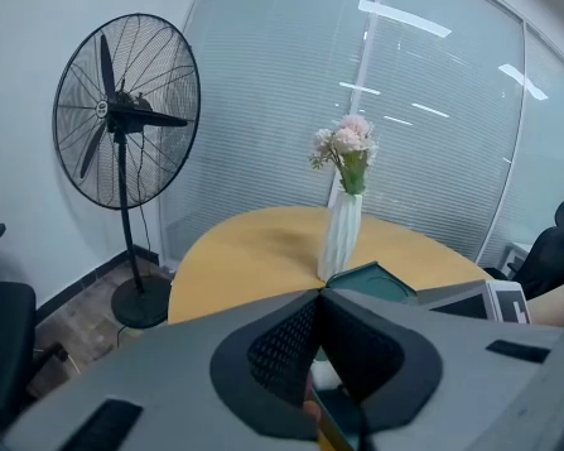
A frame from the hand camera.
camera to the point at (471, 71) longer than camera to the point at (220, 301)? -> yes
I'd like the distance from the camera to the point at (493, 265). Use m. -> 0.877
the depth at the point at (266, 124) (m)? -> 0.897
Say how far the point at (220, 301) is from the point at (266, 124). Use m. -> 0.846
